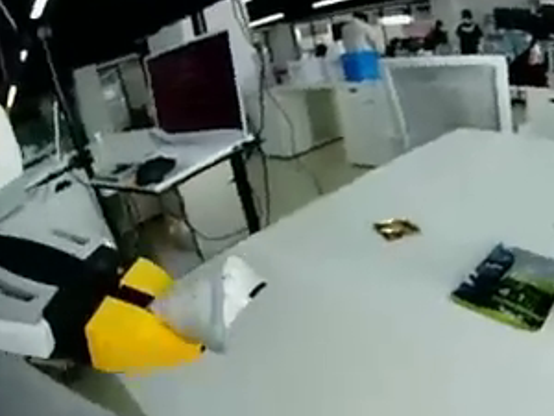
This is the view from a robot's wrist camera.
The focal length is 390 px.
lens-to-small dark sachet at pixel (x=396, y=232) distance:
58.2 centimetres.
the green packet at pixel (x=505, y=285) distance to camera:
39.7 centimetres.
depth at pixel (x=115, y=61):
484.4 centimetres.
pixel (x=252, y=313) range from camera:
46.6 centimetres.
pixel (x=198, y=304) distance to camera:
14.4 centimetres.
